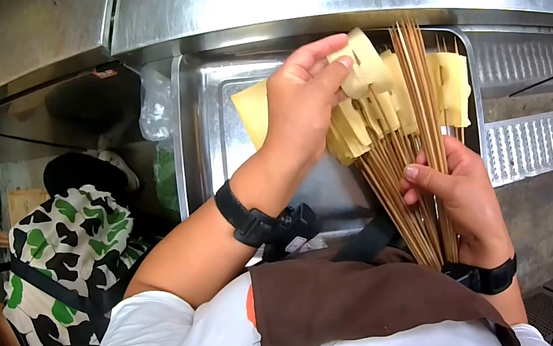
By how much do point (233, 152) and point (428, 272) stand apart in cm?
27.4

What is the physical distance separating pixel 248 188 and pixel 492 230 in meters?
0.239

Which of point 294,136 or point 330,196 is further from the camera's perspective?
point 330,196

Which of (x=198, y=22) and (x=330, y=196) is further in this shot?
(x=330, y=196)

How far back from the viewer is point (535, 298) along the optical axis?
0.771m

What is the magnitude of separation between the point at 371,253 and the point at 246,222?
135 millimetres

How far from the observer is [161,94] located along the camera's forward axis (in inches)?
14.72

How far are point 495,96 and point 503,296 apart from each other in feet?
3.456

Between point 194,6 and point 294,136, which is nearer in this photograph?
point 294,136

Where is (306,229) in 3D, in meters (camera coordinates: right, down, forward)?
(0.029, 0.056, 0.317)

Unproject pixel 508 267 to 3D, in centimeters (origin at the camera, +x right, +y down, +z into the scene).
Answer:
(24.2, 11.1, 26.8)

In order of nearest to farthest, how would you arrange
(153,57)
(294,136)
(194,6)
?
(294,136), (194,6), (153,57)

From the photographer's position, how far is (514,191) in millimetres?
998

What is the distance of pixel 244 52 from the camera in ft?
1.401

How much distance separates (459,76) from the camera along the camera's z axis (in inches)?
12.66

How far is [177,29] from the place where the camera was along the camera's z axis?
0.314 m

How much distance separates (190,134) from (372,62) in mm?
227

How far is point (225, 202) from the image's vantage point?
0.283 m

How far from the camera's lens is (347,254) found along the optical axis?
316 millimetres

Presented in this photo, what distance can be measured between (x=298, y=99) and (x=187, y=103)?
174 mm

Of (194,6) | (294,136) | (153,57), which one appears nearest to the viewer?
(294,136)

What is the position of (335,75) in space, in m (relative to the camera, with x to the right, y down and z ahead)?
(0.051, -0.085, 0.268)

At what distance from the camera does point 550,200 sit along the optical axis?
0.990 meters
